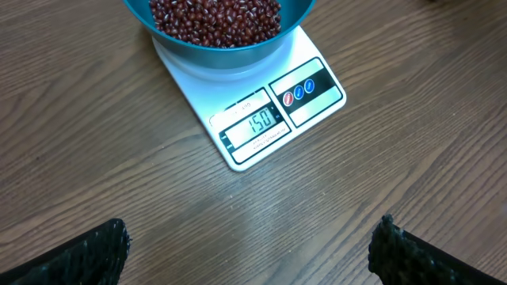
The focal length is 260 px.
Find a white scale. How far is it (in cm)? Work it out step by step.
Pixel: (259, 102)
Edge pixels: (193, 108), (307, 36)
Size in pixels = sqrt((307 - 193)^2 + (108 - 36)^2) = 135 px
Physical size: about 15.0 cm
Depth = focal length * physical size / size in pixels = 260 * 15.0 / 135 = 28.9 cm
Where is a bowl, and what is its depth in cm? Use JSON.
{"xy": [211, 58], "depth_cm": 20.5}
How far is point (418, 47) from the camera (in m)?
0.329
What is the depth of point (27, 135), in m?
0.255
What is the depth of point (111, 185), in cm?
25.3
